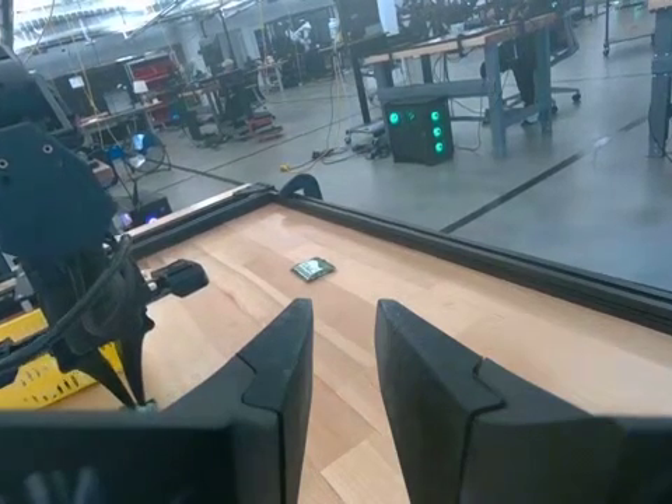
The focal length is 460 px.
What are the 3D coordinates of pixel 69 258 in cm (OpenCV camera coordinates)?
(-16.8, 0.4, 27.0)

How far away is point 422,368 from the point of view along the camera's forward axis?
76mm

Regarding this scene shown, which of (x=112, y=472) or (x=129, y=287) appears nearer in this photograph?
(x=112, y=472)

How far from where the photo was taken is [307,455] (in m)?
0.294

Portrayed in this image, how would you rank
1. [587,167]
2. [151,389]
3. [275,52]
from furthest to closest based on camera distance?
[275,52] > [587,167] > [151,389]

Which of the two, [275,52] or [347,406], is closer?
[347,406]

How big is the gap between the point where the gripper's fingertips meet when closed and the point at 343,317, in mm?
327

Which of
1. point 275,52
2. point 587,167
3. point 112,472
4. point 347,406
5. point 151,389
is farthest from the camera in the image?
point 275,52

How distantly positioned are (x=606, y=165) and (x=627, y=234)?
3.118 ft

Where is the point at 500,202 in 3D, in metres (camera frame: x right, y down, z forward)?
(0.962, -0.294, 2.739)

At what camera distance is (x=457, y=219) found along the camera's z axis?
259.6 cm

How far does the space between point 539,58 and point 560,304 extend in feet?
12.064

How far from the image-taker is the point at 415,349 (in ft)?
0.261

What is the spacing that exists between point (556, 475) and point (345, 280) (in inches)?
17.90

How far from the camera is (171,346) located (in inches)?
17.85

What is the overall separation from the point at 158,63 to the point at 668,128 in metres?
3.875

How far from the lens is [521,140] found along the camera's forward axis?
3634 millimetres

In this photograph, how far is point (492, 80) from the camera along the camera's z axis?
3.265 m

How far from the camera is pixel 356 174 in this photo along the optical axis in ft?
11.888

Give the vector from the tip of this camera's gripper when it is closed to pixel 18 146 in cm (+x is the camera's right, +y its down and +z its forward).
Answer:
(-17.8, -7.7, 12.6)

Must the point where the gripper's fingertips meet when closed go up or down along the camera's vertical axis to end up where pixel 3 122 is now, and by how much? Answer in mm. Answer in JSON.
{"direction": "up", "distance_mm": 105}

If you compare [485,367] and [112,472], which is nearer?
[112,472]

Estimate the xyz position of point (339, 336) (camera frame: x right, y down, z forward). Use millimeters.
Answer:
(2, 76, 407)

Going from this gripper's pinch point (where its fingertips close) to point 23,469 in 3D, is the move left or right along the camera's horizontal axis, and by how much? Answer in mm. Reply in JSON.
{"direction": "left", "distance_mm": 25}

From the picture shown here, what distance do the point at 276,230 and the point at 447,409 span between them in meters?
0.632

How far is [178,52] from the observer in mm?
3951

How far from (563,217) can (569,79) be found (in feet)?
7.518
